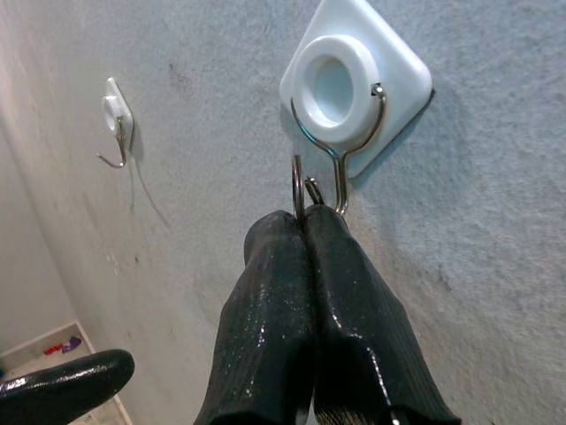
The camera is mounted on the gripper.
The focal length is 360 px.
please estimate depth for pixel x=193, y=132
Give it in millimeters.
It's roughly 198mm from the lens.

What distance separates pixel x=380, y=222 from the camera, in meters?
0.117m.

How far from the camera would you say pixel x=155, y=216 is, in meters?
I'd estimate 0.303m.

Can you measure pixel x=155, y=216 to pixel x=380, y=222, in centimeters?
Roughly 23.2cm.

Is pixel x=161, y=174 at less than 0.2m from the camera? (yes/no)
No

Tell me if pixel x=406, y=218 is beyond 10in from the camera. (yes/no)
No

